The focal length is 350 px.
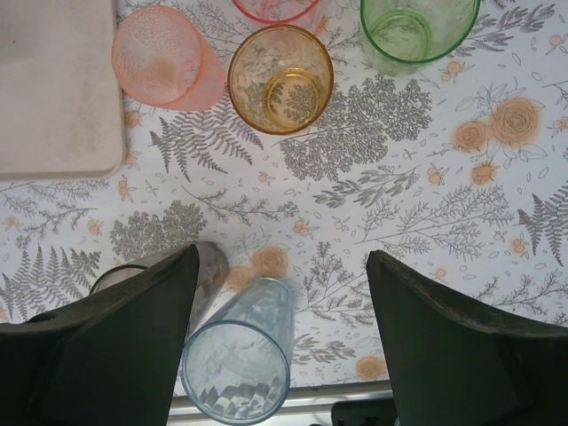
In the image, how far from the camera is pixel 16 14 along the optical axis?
1.259ft

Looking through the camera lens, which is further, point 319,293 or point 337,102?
point 319,293

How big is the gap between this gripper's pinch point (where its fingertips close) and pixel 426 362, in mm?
75

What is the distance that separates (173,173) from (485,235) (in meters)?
0.335

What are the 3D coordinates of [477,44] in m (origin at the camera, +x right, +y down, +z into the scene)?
(0.182, -0.158, 0.328)

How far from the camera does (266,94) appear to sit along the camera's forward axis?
357 mm

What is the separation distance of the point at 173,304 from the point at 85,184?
351 millimetres

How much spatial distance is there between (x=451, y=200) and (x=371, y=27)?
0.610ft

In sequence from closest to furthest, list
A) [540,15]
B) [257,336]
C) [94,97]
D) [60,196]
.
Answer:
[257,336] → [540,15] → [94,97] → [60,196]

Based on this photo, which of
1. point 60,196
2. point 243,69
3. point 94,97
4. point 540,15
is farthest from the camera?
point 60,196

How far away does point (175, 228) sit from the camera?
0.394 meters

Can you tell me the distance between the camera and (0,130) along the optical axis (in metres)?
0.405

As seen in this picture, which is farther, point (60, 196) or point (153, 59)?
point (60, 196)

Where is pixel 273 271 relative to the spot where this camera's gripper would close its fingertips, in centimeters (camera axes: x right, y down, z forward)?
(-1.1, 4.6, 23.5)

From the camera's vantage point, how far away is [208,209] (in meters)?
0.386

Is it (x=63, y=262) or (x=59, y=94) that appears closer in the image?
(x=59, y=94)

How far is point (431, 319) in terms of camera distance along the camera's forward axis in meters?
0.084

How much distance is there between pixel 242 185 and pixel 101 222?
0.176 m

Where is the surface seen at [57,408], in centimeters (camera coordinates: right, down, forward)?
(-4.2, 3.6, 6.4)

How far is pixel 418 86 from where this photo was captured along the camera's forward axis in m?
0.340

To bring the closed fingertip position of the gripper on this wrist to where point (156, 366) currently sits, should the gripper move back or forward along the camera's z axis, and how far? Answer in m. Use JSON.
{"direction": "back", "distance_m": 0.046}

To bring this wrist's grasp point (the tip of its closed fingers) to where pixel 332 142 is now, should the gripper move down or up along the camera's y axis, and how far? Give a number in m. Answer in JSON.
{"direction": "up", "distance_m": 0.090}

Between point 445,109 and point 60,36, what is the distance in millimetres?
416

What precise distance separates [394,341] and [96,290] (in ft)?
0.766

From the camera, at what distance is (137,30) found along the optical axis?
0.281 meters

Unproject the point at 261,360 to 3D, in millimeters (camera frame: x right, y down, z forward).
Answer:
(-18, 110, 257)

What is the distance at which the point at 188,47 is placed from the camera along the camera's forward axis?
0.335 m
